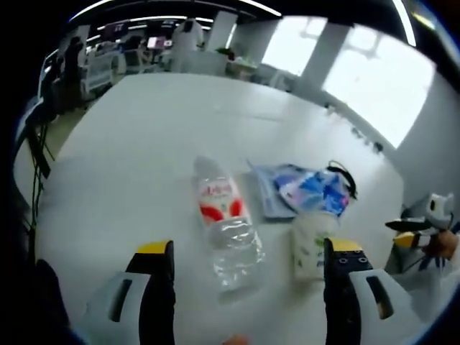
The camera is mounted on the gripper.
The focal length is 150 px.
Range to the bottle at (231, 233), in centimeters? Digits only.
13.7
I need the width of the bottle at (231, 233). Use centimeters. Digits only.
4.7
